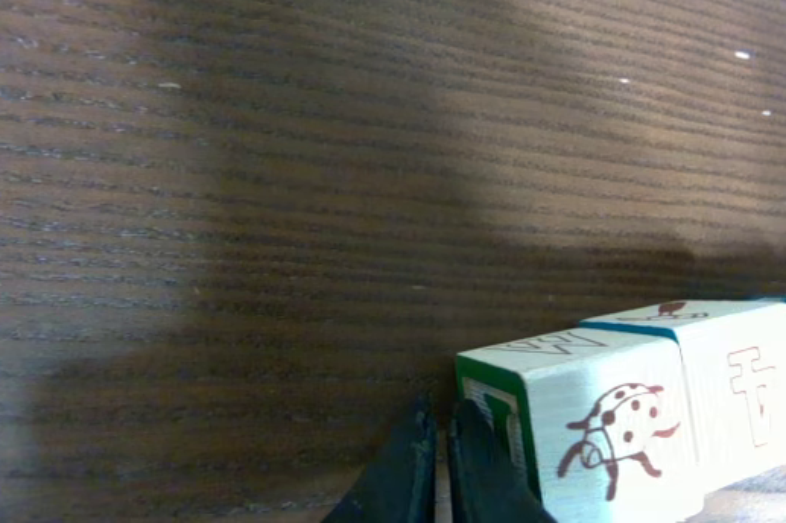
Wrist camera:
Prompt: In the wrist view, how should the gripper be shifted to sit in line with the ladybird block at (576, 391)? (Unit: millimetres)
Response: Needs 21 mm right and 20 mm up to point at the ladybird block at (576, 391).

